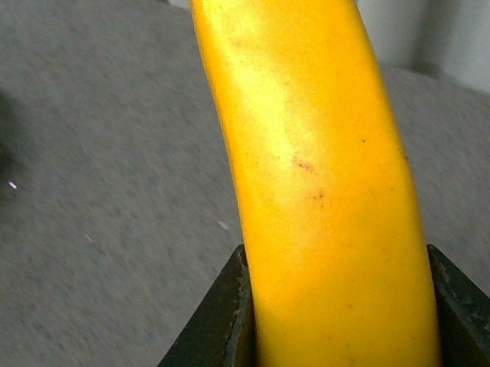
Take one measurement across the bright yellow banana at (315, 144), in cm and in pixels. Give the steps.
Physical size ≈ 2.9 cm
Opposite edges: (230, 158), (397, 132)
Size in pixels = √((397 - 230)² + (158 - 132)²) = 169 px
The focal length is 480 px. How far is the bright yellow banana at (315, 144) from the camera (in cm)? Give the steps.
Distance = focal length · physical size / size in pixels = 480 · 2.9 / 169 = 8.2 cm
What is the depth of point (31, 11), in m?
0.498
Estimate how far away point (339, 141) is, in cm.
7.8
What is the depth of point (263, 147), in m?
0.080
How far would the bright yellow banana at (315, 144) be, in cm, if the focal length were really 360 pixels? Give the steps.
Distance = focal length · physical size / size in pixels = 360 · 2.9 / 169 = 6.2 cm
